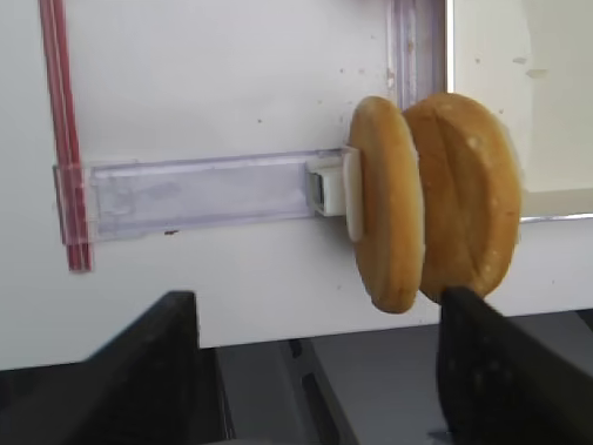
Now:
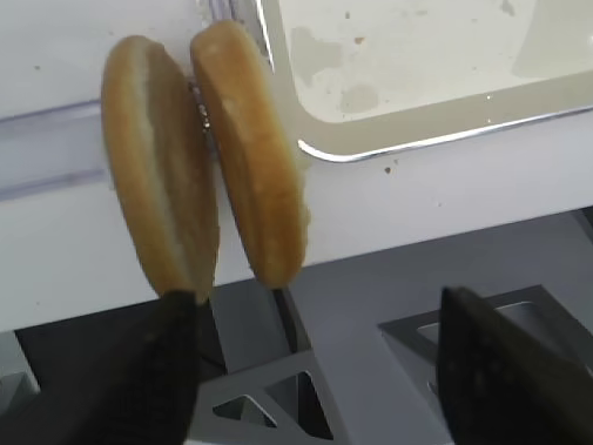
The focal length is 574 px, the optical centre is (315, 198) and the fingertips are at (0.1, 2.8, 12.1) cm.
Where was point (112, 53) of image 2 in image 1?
[363, 104]
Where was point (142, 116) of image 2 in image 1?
[410, 142]
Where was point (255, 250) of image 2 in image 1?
[465, 264]
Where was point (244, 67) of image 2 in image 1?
[483, 118]
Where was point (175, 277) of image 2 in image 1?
[415, 271]
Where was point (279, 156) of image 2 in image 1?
[511, 182]
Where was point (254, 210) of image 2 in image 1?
[482, 225]
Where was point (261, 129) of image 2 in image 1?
[499, 160]
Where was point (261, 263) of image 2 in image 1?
[471, 274]
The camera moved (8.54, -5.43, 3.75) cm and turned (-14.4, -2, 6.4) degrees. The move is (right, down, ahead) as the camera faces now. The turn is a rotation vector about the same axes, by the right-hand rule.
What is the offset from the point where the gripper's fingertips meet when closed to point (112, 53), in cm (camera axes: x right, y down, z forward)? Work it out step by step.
Match in image 1: (363, 104)
Lens distortion: small
Corrected for the turn = (363, 104) rotated by (14.4, 2, -6.4) degrees = (368, -61)
Disparity in x = 368 - 112 = 256 px
Pixels from centre = 368 - 315 = 53 px
Depth = (focal length * move right - pixels from centre * move ahead) / disparity = (574 * 8.54 - 53 * 3.75) / 256 = (4901.96 - 198.75) / 256 = 4703.21 / 256 = 18.4 cm
Right of the camera = (x - centre x) * depth / focal length = (112 - 315) * 18.4 / 574 = -6.5 cm
Down from the camera = (y - centre y) * depth / focal length = (53 - 198) * 18.4 / 574 = -4.6 cm
Offset = (right, down, depth) - fingertips = (-6.5, -4.6, 18.4) - (0.1, 2.8, 12.1) = (-6.6, -7.4, 6.3) cm
Between the fingers? no
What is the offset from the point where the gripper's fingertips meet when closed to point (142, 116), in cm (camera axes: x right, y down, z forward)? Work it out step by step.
Match in image 1: (410, 142)
Lens distortion: small
Corrected for the turn = (410, 142) rotated by (14.4, 2, -6.4) degrees = (422, -24)
Disparity in x = 422 - 142 = 280 px
Pixels from centre = 422 - 315 = 107 px
Depth = (focal length * move right - pixels from centre * move ahead) / disparity = (574 * 8.54 - 107 * 3.75) / 280 = (4901.96 - 401.25) / 280 = 4500.71 / 280 = 16.1 cm
Right of the camera = (x - centre x) * depth / focal length = (142 - 315) * 16.1 / 574 = -4.9 cm
Down from the camera = (y - centre y) * depth / focal length = (116 - 198) * 16.1 / 574 = -2.3 cm
Offset = (right, down, depth) - fingertips = (-4.9, -2.3, 16.1) - (0.1, 2.8, 12.1) = (-5.0, -5.1, 4.0) cm
Between the fingers? no
